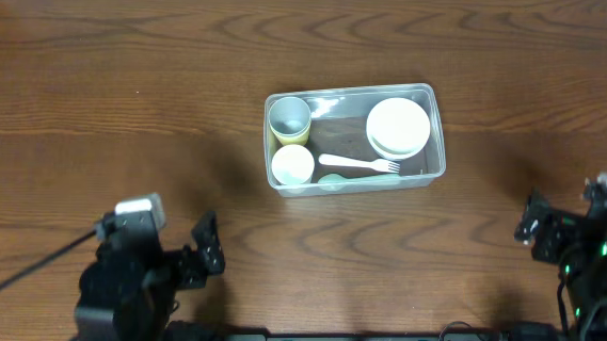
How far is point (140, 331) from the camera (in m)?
0.456
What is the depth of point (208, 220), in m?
0.584
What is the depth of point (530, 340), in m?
0.688
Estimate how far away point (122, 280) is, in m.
0.432
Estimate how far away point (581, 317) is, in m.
0.508
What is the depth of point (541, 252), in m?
0.601
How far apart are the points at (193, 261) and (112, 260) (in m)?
0.109
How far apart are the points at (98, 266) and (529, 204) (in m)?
0.527
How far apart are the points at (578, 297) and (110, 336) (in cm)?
46.7
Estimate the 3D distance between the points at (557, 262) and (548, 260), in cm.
1.1
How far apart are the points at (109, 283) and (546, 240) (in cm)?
48.5
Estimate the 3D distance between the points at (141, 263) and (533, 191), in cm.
49.2
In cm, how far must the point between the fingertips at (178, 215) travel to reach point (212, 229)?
5.7
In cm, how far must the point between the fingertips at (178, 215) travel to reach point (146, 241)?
8.4
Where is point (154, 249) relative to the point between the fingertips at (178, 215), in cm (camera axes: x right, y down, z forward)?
-0.4, 3.0, -8.1
